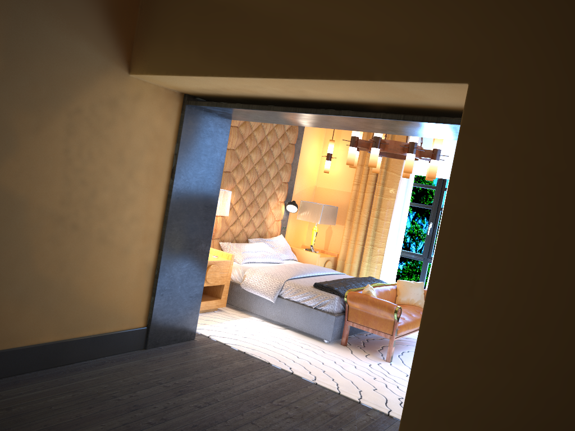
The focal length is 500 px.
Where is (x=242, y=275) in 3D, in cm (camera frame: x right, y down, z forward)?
(-54, 60, 602)

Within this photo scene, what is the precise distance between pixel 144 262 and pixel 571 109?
3243 mm

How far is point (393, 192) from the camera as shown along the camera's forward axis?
742 centimetres

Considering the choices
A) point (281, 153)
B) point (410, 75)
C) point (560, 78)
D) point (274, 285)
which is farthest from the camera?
point (281, 153)

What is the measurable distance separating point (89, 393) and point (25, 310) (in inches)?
28.1

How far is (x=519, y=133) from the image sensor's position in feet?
7.11

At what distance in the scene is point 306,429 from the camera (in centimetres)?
337

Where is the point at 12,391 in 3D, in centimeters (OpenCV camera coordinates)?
(-175, 105, 317)

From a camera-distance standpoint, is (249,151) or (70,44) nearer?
(70,44)

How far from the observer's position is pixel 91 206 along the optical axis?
3.64 meters

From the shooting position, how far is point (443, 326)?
232 cm

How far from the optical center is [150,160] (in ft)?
13.1

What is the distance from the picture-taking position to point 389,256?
742 cm

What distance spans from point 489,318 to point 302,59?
1.69 metres

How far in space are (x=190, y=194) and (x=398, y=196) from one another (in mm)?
3901

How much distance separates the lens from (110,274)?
389 centimetres

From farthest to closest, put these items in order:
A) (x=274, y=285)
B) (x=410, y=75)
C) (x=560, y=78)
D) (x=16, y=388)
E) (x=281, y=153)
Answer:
(x=281, y=153) → (x=274, y=285) → (x=16, y=388) → (x=410, y=75) → (x=560, y=78)

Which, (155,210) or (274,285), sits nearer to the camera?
(155,210)

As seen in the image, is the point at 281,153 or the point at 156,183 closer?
the point at 156,183

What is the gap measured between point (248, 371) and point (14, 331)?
1807 mm

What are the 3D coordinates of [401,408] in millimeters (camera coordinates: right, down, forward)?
(914, 1460, 3984)

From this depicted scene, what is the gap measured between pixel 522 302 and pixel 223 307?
14.3 ft

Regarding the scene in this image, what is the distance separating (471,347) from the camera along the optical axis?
2.24 metres
